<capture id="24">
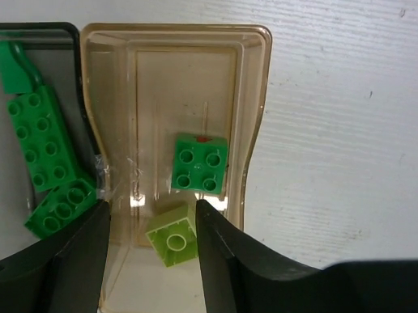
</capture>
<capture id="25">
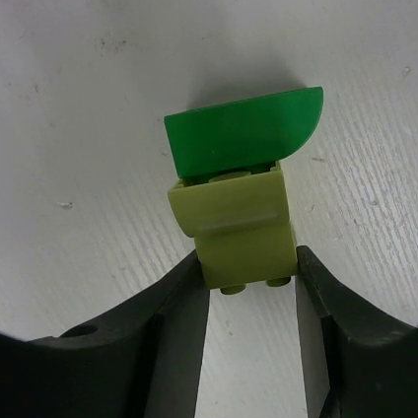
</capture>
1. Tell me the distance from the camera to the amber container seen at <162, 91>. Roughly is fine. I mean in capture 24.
20cm.
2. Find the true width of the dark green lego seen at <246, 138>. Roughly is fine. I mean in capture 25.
2cm.
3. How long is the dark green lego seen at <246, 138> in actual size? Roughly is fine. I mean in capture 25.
5cm.
